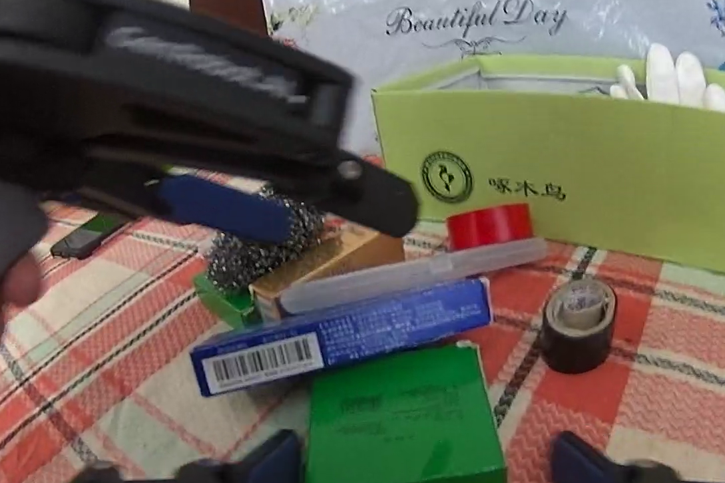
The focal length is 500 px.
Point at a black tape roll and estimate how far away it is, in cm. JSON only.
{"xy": [579, 311], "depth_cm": 20.2}
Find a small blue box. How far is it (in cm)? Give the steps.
Location: (368, 328)
Opposite edges: (194, 370), (489, 300)
Size in the image = sqrt((489 - 194)**2 + (370 - 300)**2) = 303 px
Actual size ~ 11.1 cm
Depth = focal length * actual size / size in the image = 500 * 11.1 / 303 = 18.3 cm
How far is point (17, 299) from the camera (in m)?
0.09
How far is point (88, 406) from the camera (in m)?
0.21
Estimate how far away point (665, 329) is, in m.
0.21
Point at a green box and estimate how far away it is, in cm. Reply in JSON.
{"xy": [401, 443], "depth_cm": 15.1}
